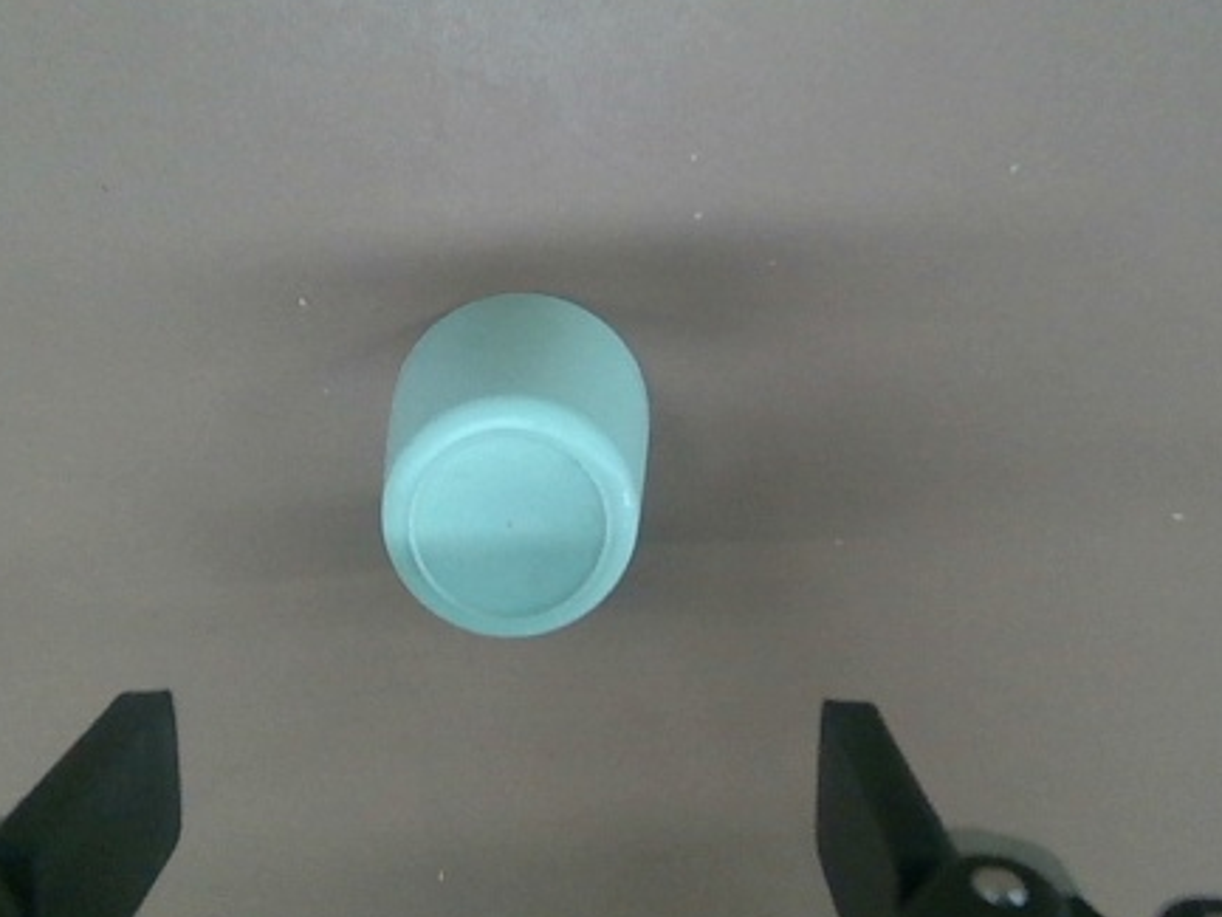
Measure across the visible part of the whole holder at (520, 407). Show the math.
Physical span ~ 5.6 cm
Opposite edges: (386, 454), (642, 475)
Apparent span = sqrt((642 - 386)**2 + (475 - 454)**2) = 257 px
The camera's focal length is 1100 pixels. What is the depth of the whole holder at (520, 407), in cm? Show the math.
Depth = focal length * physical span / apparent span = 1100 * 5.6 / 257 = 24.0 cm
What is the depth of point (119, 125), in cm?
30.2
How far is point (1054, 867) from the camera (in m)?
0.347
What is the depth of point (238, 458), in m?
0.321
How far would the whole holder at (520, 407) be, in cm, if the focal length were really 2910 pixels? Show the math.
Depth = focal length * physical span / apparent span = 2910 * 5.6 / 257 = 63.4 cm
